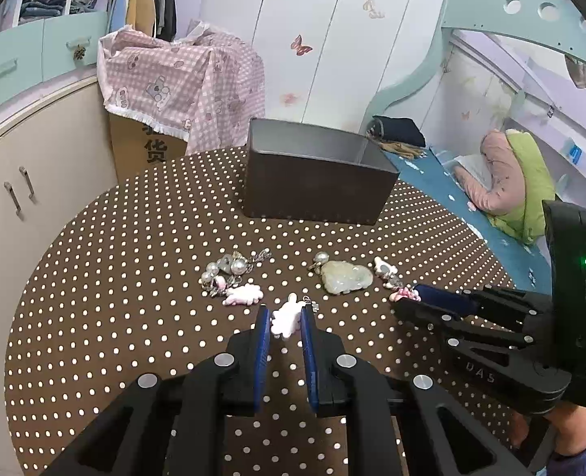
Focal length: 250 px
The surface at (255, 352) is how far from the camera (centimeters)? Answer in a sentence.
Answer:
In camera coordinates, the surface at (255, 352) has a depth of 8.4 centimeters.
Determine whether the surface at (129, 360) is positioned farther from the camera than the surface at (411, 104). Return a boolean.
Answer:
false
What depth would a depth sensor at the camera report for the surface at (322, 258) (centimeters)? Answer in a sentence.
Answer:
The surface at (322, 258) lies at roughly 20.6 centimeters from the camera.
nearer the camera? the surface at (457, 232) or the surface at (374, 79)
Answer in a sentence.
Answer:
Out of the surface at (457, 232) and the surface at (374, 79), closest to the camera is the surface at (457, 232).
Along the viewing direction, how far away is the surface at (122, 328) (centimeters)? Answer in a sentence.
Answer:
The range from the camera to the surface at (122, 328) is 13.2 centimeters.
